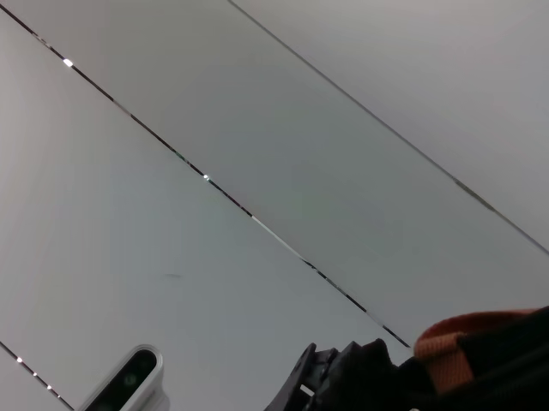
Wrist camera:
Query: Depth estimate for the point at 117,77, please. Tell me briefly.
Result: 34.3 in from the camera.
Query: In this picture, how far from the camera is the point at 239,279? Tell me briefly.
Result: 34.6 in.
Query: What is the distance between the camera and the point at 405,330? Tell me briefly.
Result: About 33.9 in.
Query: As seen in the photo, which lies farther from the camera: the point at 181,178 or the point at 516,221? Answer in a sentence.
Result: My answer is the point at 181,178.
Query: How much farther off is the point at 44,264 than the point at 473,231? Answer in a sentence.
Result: My estimate is 9.2 in.
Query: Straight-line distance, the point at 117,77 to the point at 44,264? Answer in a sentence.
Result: The distance is about 12.8 in.
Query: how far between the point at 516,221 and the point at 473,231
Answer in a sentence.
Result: That's roughly 2.3 in.
